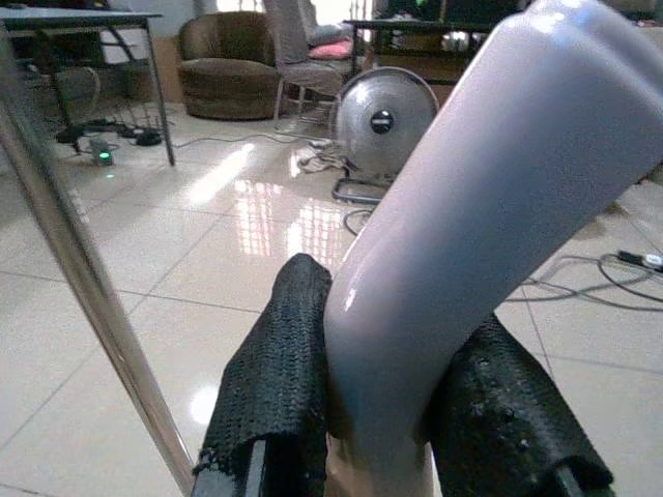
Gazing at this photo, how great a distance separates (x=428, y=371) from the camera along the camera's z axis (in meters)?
0.063

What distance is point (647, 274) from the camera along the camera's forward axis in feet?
4.055

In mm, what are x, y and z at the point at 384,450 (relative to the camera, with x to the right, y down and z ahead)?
(9, 36, 72)

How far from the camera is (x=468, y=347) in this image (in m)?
0.065

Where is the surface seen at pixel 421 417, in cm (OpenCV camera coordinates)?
(1.4, 2.8, 6.8)

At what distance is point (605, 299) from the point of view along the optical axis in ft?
3.721

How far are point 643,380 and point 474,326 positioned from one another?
109.1 cm

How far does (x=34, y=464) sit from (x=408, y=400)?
35.75 inches

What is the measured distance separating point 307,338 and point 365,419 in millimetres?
17

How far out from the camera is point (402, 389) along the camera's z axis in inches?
2.57

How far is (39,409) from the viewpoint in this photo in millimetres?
818

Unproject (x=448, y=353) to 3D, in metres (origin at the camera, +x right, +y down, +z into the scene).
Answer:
(0.018, 0.017, 0.063)

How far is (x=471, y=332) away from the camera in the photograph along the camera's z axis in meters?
0.065

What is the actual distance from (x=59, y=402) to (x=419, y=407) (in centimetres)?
98.6

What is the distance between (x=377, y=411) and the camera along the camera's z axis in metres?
0.068

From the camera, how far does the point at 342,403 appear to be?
0.226 ft
